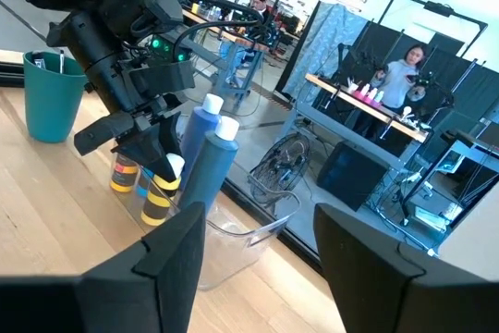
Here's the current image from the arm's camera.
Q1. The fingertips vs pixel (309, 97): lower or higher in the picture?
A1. lower

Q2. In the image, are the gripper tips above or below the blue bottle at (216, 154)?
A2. below

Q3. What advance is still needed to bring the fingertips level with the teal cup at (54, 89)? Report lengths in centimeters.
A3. approx. 34.0 cm

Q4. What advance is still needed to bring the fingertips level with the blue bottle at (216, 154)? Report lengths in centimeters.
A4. approx. 27.1 cm

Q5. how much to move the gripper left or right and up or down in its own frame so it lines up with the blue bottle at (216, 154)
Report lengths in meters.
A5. 0.035 m to the left, 0.068 m down

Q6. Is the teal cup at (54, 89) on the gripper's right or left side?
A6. left

